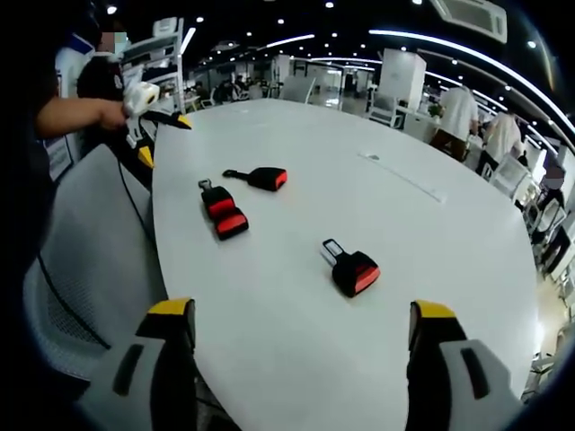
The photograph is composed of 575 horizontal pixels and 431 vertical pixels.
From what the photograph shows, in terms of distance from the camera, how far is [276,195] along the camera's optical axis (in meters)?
0.367

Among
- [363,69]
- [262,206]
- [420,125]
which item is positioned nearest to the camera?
[262,206]

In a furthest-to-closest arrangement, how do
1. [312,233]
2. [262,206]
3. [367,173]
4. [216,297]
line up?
1. [367,173]
2. [262,206]
3. [312,233]
4. [216,297]

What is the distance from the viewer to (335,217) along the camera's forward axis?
323 mm

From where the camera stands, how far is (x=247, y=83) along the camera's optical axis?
4125mm

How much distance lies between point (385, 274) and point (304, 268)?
0.117 metres

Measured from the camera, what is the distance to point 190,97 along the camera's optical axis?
139.10 inches

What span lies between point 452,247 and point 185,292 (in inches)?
17.90

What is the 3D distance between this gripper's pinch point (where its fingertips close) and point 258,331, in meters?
0.093

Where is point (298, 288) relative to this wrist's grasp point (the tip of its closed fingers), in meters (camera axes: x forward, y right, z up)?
(0.098, 0.002, -0.023)

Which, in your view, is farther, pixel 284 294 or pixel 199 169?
pixel 199 169

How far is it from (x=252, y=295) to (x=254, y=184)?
9.19 inches

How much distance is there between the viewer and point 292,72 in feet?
13.932

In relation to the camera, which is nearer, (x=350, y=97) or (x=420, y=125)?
(x=420, y=125)

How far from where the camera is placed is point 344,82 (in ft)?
13.469

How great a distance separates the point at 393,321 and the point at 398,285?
0.055 m

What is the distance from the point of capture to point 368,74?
3726 millimetres

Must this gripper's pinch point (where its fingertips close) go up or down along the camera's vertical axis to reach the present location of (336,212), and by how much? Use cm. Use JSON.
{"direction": "up", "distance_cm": 7.5}

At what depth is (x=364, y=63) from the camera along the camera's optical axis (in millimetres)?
3612

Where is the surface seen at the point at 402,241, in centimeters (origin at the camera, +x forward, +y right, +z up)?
(28.3, 18.5, -3.6)

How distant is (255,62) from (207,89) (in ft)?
5.255

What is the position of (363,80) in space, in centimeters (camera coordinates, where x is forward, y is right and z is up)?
(388.2, 189.5, 379.6)

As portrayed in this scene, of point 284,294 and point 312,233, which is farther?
point 312,233

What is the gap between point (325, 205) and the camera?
0.348 meters

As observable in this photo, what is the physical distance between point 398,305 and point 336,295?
86 mm

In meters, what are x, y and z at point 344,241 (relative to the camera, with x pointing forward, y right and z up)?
(0.282, 0.078, -0.034)

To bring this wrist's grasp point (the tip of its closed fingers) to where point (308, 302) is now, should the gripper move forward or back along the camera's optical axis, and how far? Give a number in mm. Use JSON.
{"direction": "forward", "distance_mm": 84}
